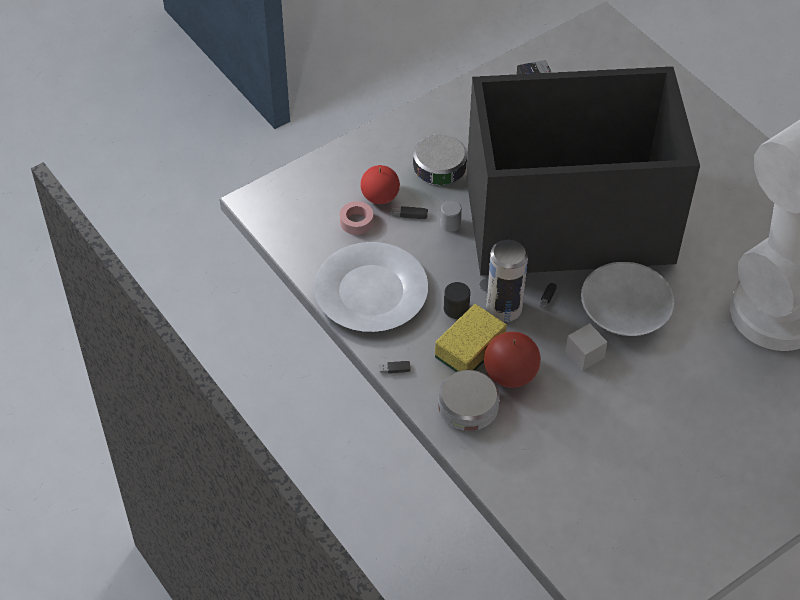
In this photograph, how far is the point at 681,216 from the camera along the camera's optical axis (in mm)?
2204

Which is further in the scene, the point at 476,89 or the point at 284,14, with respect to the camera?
the point at 284,14

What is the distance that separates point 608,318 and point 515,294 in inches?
6.11

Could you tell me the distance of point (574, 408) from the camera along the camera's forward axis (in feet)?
7.00

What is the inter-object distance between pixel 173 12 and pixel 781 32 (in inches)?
61.06

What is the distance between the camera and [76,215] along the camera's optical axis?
2.04m

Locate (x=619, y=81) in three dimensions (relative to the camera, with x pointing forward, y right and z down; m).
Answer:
(2.239, 0.325, -0.324)

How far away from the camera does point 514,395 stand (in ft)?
7.04

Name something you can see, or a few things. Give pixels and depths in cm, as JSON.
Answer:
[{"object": "can", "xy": [506, 280], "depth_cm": 214.0}, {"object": "plate", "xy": [371, 286], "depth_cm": 225.8}]

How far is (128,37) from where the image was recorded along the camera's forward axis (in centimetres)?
383.1

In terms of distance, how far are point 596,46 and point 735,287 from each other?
57.1 centimetres

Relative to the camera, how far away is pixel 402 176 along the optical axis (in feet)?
7.87

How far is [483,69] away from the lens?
100.33 inches

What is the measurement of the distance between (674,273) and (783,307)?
214 millimetres

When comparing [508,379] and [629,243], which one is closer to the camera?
[508,379]

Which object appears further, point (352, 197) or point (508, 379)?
point (352, 197)

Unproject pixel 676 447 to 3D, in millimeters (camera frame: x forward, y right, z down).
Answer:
(2094, 383, 204)

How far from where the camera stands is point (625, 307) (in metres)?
2.24
